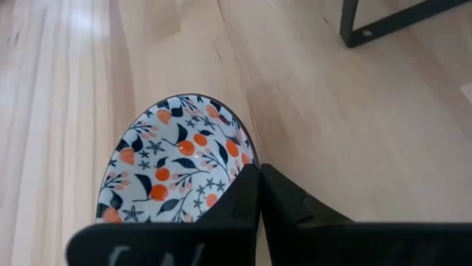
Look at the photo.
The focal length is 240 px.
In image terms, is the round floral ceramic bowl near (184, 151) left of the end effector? yes
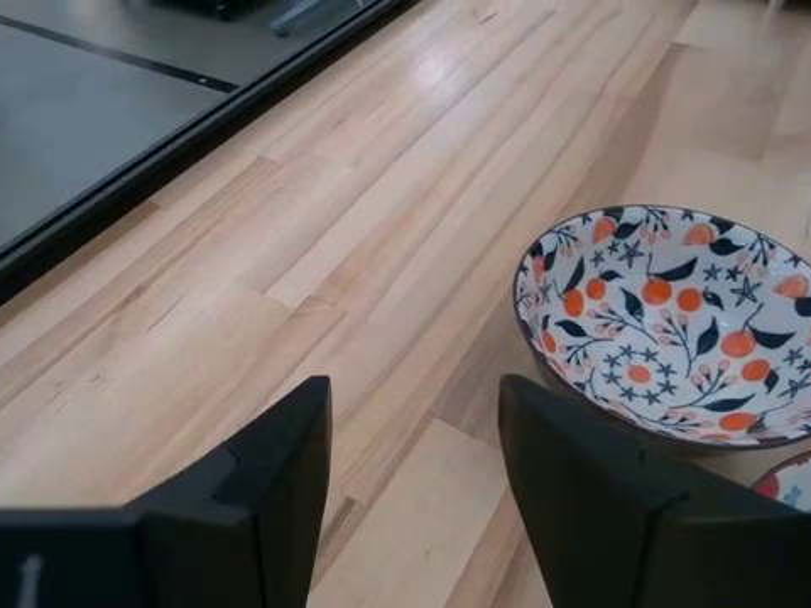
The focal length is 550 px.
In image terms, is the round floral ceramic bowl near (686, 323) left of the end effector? no
